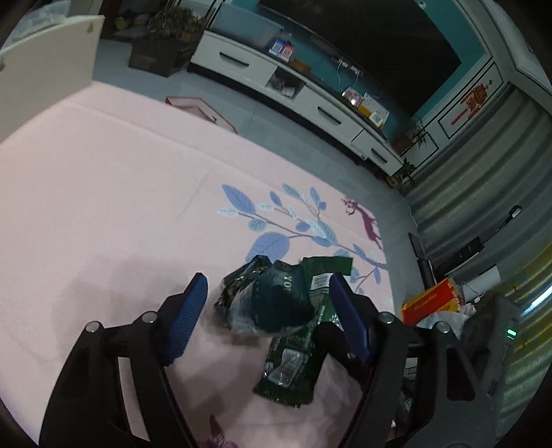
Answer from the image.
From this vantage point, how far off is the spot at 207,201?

19.7 cm

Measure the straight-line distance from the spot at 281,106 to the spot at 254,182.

147.8 cm

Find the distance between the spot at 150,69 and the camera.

99.5 cm

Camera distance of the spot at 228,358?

13.0 cm

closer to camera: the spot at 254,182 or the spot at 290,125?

the spot at 254,182

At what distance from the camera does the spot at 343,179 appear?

141.8 cm

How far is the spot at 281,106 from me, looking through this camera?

145.7 cm

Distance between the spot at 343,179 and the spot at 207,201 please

138.1 cm

